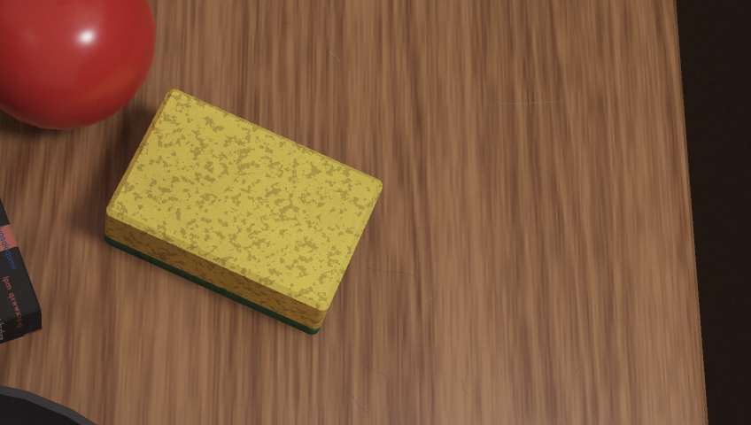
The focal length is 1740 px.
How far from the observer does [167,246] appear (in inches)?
24.64

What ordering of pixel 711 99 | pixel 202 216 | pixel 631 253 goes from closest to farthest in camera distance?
pixel 202 216 < pixel 631 253 < pixel 711 99

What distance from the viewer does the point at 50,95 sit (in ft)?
2.026

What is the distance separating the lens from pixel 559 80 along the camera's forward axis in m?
0.707

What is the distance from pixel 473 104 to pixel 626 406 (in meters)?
0.135

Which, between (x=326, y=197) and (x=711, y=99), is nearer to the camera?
(x=326, y=197)

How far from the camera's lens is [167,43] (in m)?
0.684

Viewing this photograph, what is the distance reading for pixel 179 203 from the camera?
62.7 centimetres

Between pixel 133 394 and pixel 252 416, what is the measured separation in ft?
0.144

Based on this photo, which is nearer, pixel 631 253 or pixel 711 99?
pixel 631 253

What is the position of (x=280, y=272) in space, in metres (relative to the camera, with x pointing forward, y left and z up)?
(0.623, 0.034, -0.021)

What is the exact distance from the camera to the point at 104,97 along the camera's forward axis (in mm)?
627

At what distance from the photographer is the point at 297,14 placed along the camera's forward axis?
0.699m

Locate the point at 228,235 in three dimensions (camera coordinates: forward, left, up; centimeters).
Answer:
(62.5, 5.3, -0.8)

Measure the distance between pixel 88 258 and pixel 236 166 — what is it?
0.217 ft

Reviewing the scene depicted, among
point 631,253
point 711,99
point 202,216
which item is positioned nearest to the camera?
point 202,216

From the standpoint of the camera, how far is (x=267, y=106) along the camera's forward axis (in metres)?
0.681

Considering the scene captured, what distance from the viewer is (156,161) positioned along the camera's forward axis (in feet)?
2.071

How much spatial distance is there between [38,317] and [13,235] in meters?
0.030

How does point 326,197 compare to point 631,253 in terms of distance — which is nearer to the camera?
point 326,197

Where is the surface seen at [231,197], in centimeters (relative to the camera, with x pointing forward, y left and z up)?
(63.1, 5.2, 0.5)

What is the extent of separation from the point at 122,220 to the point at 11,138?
67mm

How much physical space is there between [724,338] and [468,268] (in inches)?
16.33
